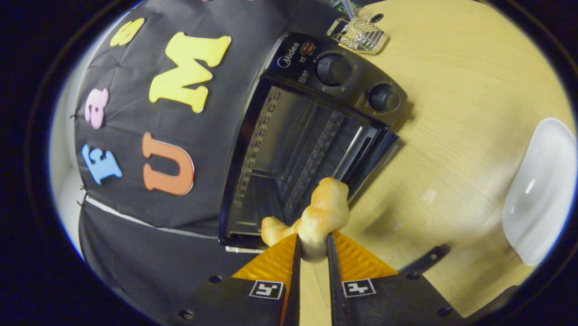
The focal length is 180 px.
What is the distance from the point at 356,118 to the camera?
0.200m

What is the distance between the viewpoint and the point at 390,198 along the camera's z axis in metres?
0.207

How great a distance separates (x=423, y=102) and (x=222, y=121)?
669mm

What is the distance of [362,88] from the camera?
16.8cm

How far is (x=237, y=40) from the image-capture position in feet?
1.630

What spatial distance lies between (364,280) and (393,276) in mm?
15

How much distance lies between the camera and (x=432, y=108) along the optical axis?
164 millimetres

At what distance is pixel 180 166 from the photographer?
27.46 inches

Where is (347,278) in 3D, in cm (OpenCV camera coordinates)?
(2.7, 6.6, 6.8)

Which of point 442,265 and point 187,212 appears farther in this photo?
point 187,212

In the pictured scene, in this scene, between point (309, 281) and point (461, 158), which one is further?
point (309, 281)

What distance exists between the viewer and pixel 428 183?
0.518 ft

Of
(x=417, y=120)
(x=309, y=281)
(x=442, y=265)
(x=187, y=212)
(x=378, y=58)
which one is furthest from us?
(x=187, y=212)

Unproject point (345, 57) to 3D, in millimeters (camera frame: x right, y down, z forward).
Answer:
(52, -121, 142)

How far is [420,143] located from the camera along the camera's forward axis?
17.8cm

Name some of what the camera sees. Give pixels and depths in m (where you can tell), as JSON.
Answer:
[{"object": "bread", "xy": [319, 217], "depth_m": 0.128}, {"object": "open oven", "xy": [299, 143]}]

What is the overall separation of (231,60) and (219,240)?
65.8 cm

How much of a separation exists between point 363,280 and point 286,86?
0.179 metres
